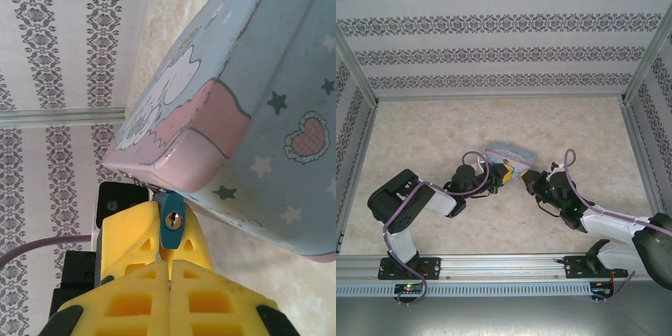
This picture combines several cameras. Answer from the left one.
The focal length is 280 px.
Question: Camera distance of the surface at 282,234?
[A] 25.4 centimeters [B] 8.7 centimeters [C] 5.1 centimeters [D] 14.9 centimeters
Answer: [B]

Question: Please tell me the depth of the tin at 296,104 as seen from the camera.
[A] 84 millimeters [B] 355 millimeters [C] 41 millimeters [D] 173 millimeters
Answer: [A]

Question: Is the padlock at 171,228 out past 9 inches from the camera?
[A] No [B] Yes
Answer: [A]

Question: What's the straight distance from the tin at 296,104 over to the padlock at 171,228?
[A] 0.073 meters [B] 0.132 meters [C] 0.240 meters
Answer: [A]

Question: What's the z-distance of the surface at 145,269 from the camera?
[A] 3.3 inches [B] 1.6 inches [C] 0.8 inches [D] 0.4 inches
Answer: [A]

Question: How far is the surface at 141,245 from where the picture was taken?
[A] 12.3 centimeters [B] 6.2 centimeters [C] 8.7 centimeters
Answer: [A]

